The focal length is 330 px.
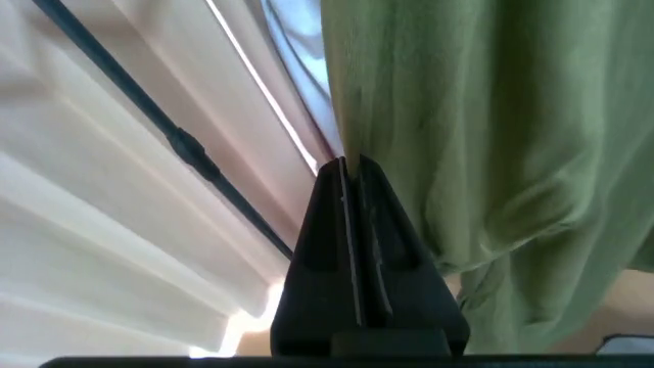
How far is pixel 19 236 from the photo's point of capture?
0.60 m

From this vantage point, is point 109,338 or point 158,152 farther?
point 109,338

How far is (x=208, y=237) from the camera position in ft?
2.82

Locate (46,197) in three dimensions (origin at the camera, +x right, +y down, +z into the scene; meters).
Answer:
(-0.483, 0.024, 0.573)

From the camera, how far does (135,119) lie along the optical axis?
1.915 feet

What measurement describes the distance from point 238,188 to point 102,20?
0.41m

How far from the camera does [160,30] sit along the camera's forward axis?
55.0 cm

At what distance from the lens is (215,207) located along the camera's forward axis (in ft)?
2.72

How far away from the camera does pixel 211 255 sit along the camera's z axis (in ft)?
2.87

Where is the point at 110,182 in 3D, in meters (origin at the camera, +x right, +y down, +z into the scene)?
(-0.408, -0.004, 0.632)

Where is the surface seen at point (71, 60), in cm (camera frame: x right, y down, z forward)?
(-37.7, -18.5, 49.1)

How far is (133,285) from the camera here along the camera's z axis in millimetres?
798

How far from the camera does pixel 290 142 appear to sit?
76.5 centimetres

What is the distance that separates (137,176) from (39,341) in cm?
46.1

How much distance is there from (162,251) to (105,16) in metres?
0.48

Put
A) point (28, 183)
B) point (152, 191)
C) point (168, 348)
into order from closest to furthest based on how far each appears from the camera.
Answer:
1. point (28, 183)
2. point (152, 191)
3. point (168, 348)

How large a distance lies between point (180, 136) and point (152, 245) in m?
0.38

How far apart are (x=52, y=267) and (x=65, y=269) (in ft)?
0.08

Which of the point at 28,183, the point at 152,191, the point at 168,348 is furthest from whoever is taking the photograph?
the point at 168,348

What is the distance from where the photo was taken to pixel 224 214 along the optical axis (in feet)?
2.80

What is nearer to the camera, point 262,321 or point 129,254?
point 129,254

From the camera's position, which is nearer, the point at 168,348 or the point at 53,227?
the point at 53,227

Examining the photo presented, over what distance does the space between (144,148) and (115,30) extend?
225mm
